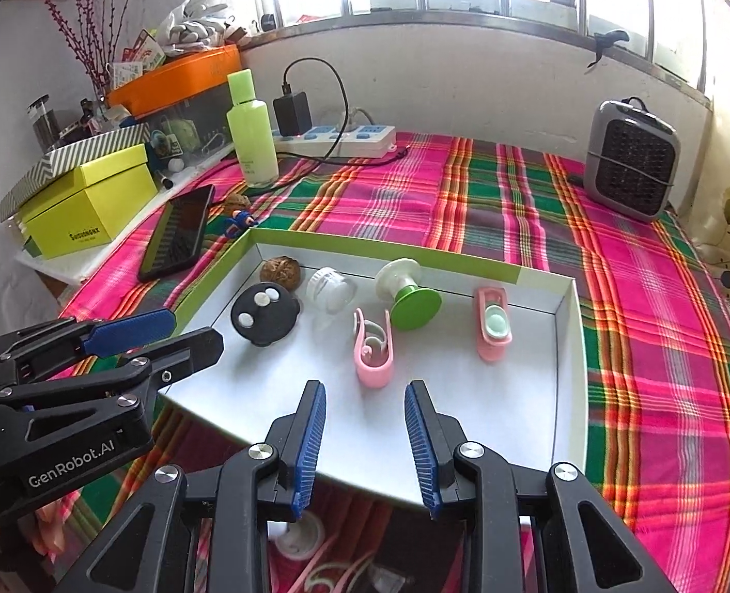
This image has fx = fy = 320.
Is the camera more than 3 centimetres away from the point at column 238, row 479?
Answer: yes
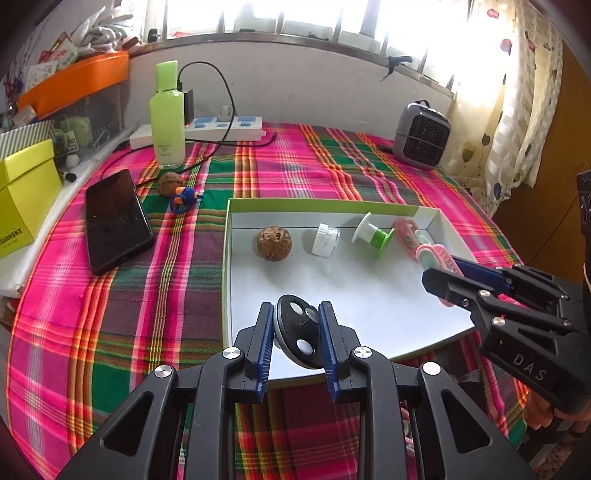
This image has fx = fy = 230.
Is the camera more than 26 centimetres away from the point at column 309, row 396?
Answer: no
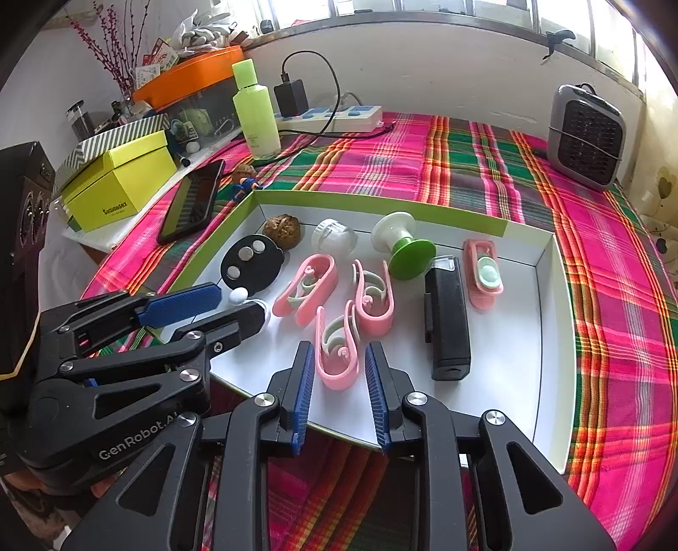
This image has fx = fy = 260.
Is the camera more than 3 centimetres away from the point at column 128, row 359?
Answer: yes
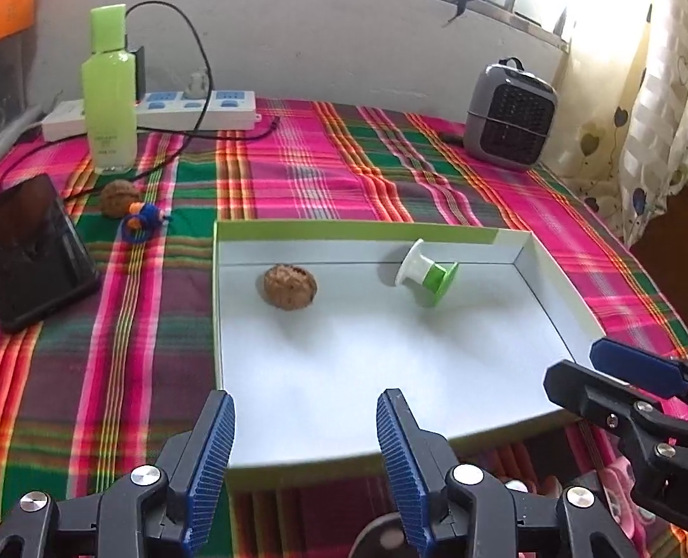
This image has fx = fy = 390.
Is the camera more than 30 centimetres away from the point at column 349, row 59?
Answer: yes
